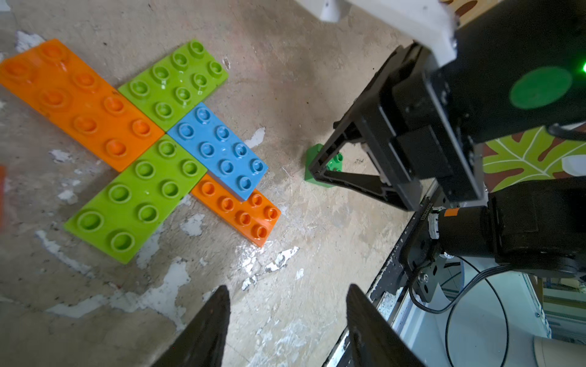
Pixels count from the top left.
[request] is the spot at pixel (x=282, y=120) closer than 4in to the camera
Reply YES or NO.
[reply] NO
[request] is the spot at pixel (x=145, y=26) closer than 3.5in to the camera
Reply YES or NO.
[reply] NO
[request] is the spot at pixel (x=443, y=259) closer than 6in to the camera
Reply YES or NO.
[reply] NO
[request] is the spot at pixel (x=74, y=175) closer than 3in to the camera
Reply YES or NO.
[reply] NO
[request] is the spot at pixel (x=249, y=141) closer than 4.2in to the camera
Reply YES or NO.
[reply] NO
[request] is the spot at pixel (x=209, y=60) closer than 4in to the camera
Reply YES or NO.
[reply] NO
